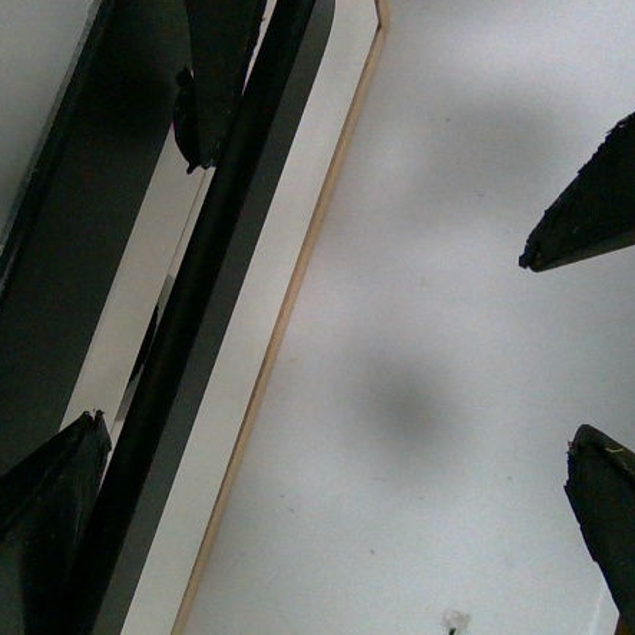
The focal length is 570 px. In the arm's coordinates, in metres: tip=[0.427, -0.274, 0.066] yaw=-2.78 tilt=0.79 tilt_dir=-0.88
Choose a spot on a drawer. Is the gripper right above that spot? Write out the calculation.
Drawer: at (7, 91)
Spot straight below the gripper: (402, 424)
Gap right in the image ≈ -0.044 m
Gap up in the image ≈ 0.051 m
Image right, in the arm's axes = (cos(yaw), sin(yaw)) = (cos(-2.78), sin(-2.78)) = (-0.935, -0.354)
Image up, in the arm's axes = (-sin(yaw), cos(yaw)) = (0.354, -0.935)
Move = gap right * image right + gap up * image up = -0.044 * (-0.935, -0.354) + 0.051 * (0.354, -0.935) = (0.059, -0.032) m
Target = tip + move = (0.427, -0.274) + (0.059, -0.032) = (0.486, -0.306) m
Distance to move = sqrt(0.059^2 + (-0.032)^2) = 0.067 m
Lined up (within 0.02 m)? 0.067 >= 0.02, so no
